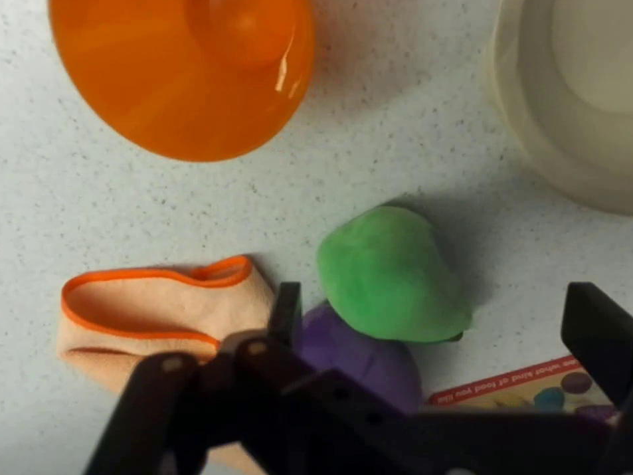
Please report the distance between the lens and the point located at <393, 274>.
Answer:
212 mm
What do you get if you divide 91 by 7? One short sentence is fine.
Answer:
Dividing 91 by 7 gives 13.
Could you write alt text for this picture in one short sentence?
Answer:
A dark gripper hovers over a speckled pale surface with green and purple rounded objects, a folded cloth and dishware-like items.
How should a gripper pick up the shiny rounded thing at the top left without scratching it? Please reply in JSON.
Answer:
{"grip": "gentle but secure", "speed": "slow", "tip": "use soft finger pads and avoid dragging it along the surface"}
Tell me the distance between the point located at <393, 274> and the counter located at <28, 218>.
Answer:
204 mm
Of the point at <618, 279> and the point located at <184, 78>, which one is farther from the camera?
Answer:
the point at <618, 279>
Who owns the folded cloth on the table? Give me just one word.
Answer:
Unknown
